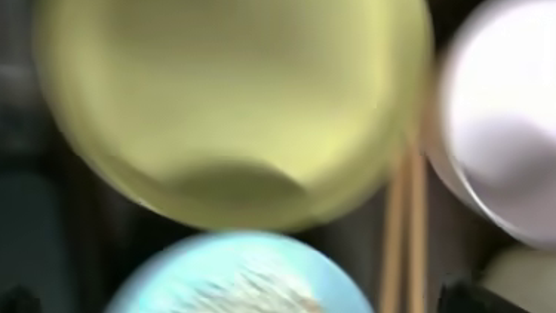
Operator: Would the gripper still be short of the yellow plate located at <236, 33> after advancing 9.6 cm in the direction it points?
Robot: yes
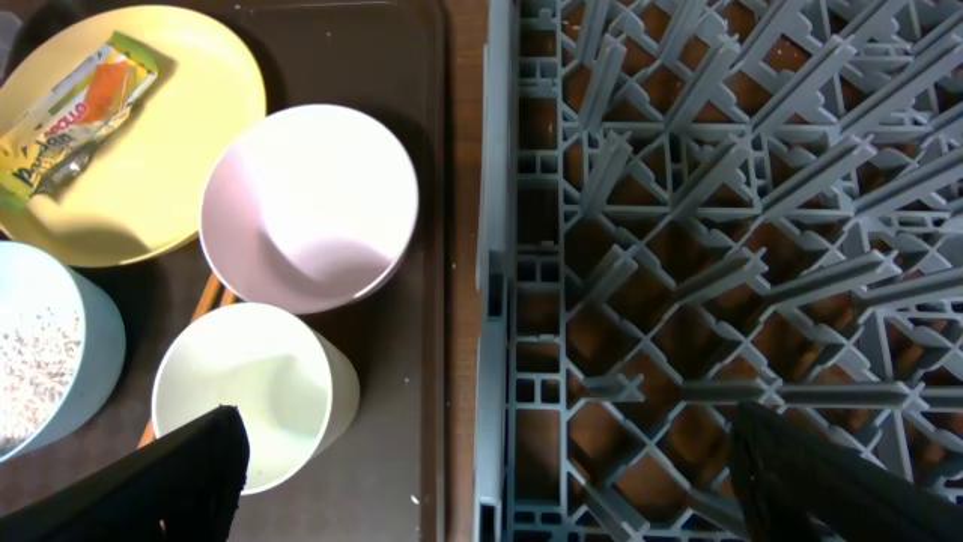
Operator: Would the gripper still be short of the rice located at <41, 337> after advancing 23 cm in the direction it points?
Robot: no
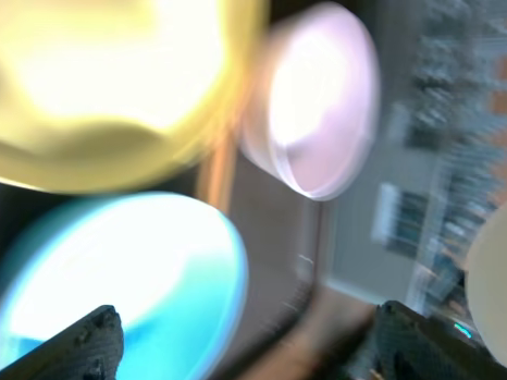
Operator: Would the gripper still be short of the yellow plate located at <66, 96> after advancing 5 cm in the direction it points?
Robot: yes
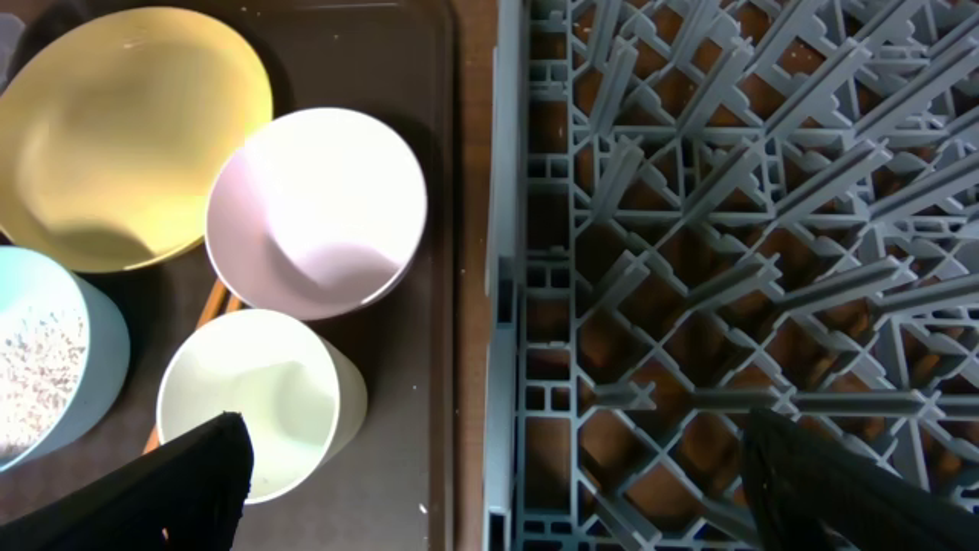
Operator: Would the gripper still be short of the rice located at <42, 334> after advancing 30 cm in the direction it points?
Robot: no
